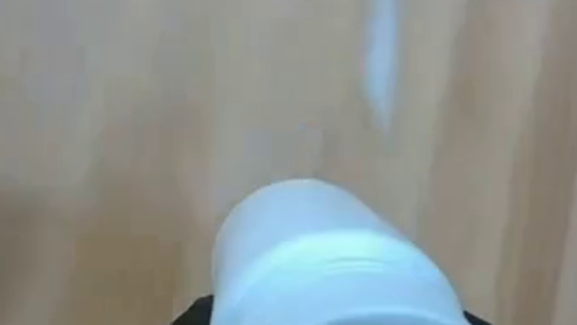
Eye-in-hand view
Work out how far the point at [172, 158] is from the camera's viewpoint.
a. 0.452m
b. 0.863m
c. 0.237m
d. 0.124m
c
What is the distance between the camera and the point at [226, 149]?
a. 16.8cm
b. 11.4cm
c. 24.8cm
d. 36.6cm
c
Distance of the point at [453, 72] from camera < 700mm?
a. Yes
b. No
a
